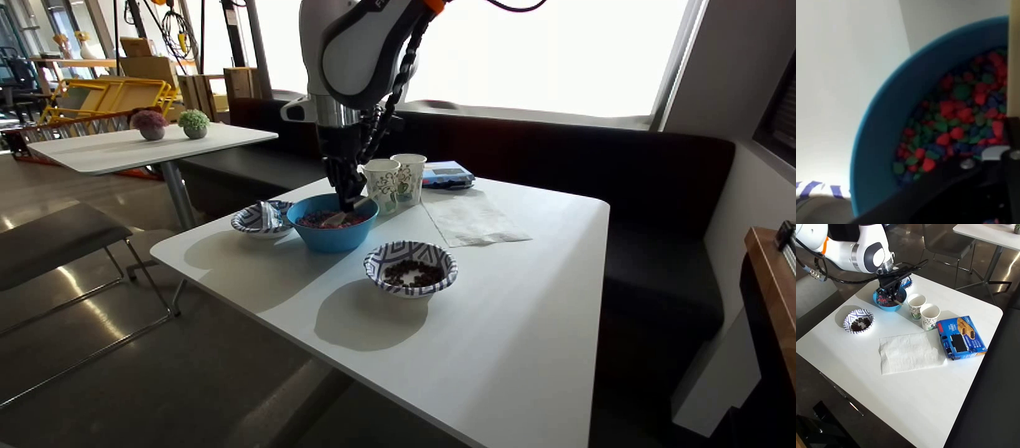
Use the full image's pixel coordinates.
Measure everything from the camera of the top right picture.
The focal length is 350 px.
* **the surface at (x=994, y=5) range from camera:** 0.203 m
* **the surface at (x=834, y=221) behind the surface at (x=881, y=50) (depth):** 0.043 m
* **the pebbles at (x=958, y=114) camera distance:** 0.193 m
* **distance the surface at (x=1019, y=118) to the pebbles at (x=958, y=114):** 0.043 m
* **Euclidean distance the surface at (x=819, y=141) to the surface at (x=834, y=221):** 0.063 m
